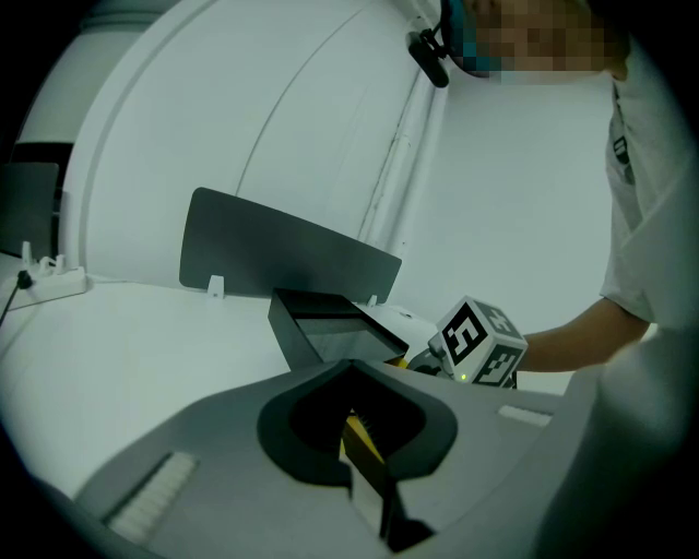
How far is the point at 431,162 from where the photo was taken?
0.92 m

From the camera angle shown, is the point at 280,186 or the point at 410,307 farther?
the point at 410,307

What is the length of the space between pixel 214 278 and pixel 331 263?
34.2 cm

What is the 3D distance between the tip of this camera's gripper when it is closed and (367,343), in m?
0.21

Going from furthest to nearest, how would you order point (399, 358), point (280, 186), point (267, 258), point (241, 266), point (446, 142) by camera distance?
1. point (446, 142)
2. point (280, 186)
3. point (267, 258)
4. point (241, 266)
5. point (399, 358)

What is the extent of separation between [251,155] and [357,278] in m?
0.56

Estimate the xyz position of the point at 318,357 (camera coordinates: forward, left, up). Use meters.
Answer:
(0.190, 0.039, -0.098)

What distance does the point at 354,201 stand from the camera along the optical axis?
66.2 cm

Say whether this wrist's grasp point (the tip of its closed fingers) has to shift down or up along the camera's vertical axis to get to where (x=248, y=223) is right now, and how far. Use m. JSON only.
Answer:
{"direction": "up", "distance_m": 0.186}

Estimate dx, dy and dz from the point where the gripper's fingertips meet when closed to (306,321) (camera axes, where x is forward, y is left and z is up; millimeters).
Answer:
(193, 91, -29)

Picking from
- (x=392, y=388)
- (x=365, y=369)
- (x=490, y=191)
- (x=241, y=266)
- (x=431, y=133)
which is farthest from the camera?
(x=431, y=133)

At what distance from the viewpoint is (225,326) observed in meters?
0.28

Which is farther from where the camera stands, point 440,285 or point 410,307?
point 410,307

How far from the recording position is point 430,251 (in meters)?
0.88

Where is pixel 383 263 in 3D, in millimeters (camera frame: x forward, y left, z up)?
(701, -146, 63)

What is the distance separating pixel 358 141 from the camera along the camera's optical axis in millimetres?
566

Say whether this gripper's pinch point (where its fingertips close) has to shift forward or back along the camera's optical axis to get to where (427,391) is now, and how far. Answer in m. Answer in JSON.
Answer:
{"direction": "back", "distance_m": 0.052}

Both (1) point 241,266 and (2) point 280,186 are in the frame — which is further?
(2) point 280,186

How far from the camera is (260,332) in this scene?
0.31 meters

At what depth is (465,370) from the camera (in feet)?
0.42

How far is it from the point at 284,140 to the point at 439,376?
0.70 meters

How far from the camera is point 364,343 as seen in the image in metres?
0.30

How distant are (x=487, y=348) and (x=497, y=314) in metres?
0.06

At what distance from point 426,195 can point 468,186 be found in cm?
26.0

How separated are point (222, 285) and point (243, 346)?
0.20 meters

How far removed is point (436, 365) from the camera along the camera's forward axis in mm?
198

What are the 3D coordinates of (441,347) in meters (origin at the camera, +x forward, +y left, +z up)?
(0.179, -0.113, -0.086)
